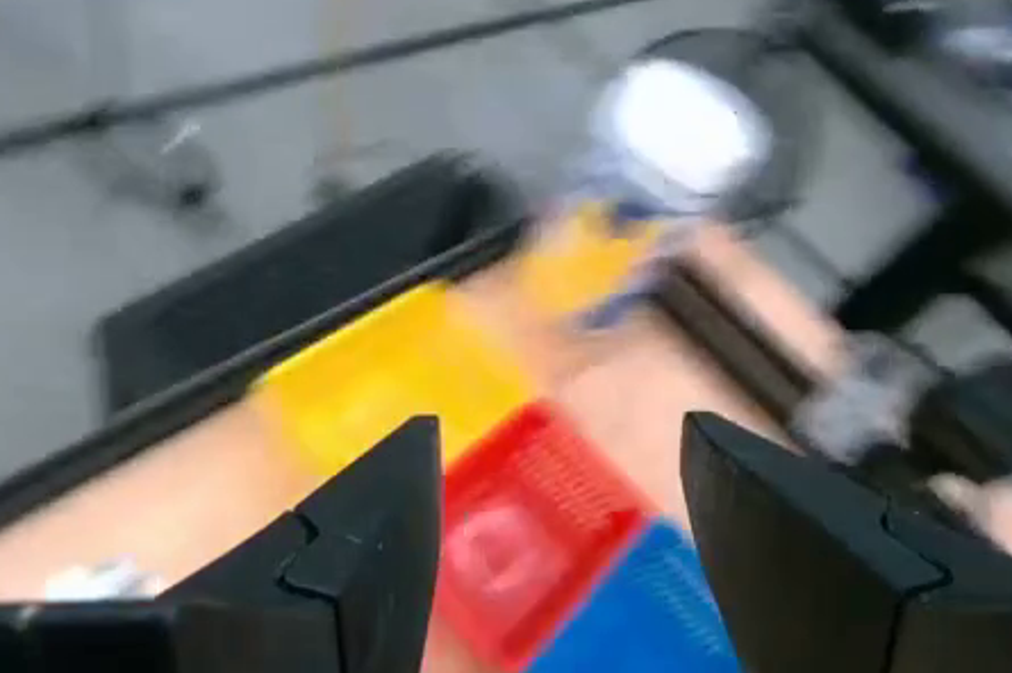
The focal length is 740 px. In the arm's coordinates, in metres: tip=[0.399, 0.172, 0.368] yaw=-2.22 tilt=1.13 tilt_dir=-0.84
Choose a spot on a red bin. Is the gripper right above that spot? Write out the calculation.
Red bin: at (517, 519)
Going straight down, the gripper lands: below the picture
Error right in the picture: about 0.151 m
Error up in the picture: about 0.180 m
Picture right, in the arm's axes = (cos(yaw), sin(yaw)) = (cos(-2.22), sin(-2.22)) = (-0.605, -0.797)
Picture up, in the arm's axes = (-sin(yaw), cos(yaw)) = (0.797, -0.605)
Move = error right * picture right + error up * picture up = 0.151 * (-0.605, -0.797) + 0.180 * (0.797, -0.605) = (0.052, -0.229) m
Goal = tip + move = (0.399, 0.172) + (0.052, -0.229) = (0.451, -0.057) m
Distance to move = sqrt(0.052^2 + (-0.229)^2) = 0.235 m
Lined up (within 0.02 m)? 0.235 >= 0.02, so no
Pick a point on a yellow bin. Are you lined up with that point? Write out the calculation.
Yellow bin: at (380, 374)
Going straight down, the gripper lands: below the picture
Error right in the picture: about 0.040 m
Error up in the picture: about 0.266 m
Picture right, in the arm's axes = (cos(yaw), sin(yaw)) = (cos(-2.22), sin(-2.22)) = (-0.605, -0.797)
Picture up, in the arm's axes = (-sin(yaw), cos(yaw)) = (0.797, -0.605)
Move = error right * picture right + error up * picture up = 0.040 * (-0.605, -0.797) + 0.266 * (0.797, -0.605) = (0.188, -0.193) m
Goal = tip + move = (0.399, 0.172) + (0.188, -0.193) = (0.587, -0.021) m
Distance to move = sqrt(0.188^2 + (-0.193)^2) = 0.269 m
Lined up (within 0.02 m)? 0.269 >= 0.02, so no
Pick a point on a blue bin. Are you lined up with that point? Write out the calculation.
Blue bin: at (653, 621)
Going straight down, the gripper lands: below the picture
Error right in the picture: about 0.246 m
Error up in the picture: about 0.120 m
Picture right, in the arm's axes = (cos(yaw), sin(yaw)) = (cos(-2.22), sin(-2.22)) = (-0.605, -0.797)
Picture up, in the arm's axes = (-sin(yaw), cos(yaw)) = (0.797, -0.605)
Move = error right * picture right + error up * picture up = 0.246 * (-0.605, -0.797) + 0.120 * (0.797, -0.605) = (-0.053, -0.269) m
Goal = tip + move = (0.399, 0.172) + (-0.053, -0.269) = (0.346, -0.097) m
Distance to move = sqrt((-0.053)^2 + (-0.269)^2) = 0.274 m
Lined up (within 0.02 m)? 0.274 >= 0.02, so no
